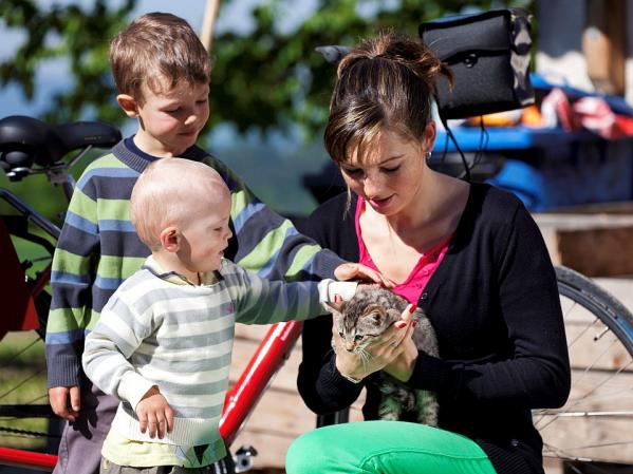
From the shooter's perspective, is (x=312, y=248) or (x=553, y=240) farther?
(x=553, y=240)

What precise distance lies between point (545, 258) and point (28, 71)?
12957mm

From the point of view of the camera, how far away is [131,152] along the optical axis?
481 cm

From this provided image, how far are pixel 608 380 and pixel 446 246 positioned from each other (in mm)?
1840

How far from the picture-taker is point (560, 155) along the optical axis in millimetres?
10969

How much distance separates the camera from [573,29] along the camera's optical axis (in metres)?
12.4

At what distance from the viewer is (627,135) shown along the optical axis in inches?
437

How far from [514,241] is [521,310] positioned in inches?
5.5

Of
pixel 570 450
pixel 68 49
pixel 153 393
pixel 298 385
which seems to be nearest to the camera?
pixel 153 393

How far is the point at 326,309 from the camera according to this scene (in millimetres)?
4601

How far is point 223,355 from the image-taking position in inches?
170

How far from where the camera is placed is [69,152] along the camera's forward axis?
5.92 m

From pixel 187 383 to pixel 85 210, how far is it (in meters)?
0.66

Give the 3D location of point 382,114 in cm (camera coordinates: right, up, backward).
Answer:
(13, 24, -431)

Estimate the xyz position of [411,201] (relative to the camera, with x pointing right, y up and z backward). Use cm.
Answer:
(20, 7, -460)

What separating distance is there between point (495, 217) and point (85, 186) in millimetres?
891

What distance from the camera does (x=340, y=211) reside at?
16.1 feet

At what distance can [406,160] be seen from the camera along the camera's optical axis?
171 inches

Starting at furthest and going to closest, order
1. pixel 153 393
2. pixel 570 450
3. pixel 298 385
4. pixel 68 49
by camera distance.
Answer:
1. pixel 68 49
2. pixel 570 450
3. pixel 298 385
4. pixel 153 393

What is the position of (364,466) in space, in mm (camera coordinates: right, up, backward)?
(91, -439, -4276)

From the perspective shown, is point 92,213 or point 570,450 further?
point 570,450

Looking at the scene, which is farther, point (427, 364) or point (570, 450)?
point (570, 450)

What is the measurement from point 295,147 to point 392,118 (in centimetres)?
1312
